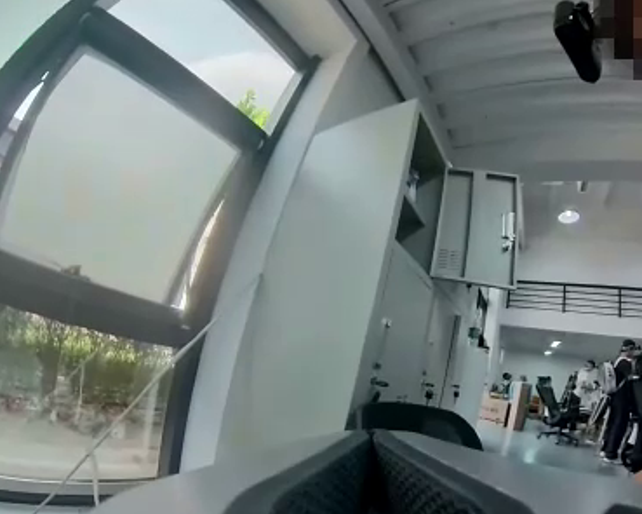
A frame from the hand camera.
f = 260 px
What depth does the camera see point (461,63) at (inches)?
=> About 56.1 inches from the camera.
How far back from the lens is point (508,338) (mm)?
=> I'd say 5265 millimetres.
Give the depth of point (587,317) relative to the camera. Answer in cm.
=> It's 401.0 centimetres away.
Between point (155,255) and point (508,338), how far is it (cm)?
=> Straight line: 706.2 centimetres.
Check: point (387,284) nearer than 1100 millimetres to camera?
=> yes
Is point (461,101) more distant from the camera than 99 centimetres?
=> yes
